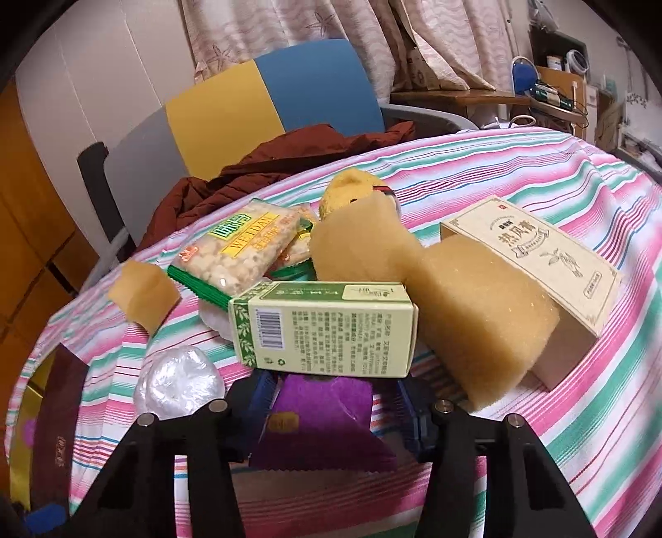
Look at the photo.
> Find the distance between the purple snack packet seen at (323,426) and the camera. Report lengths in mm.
81 mm
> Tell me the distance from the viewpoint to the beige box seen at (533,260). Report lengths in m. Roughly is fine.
0.08 m
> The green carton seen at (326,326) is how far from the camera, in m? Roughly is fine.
0.09 m
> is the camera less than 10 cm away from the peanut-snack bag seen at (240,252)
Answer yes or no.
No
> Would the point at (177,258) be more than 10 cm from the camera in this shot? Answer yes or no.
Yes
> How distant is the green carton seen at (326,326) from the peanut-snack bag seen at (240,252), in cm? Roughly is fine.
8 cm
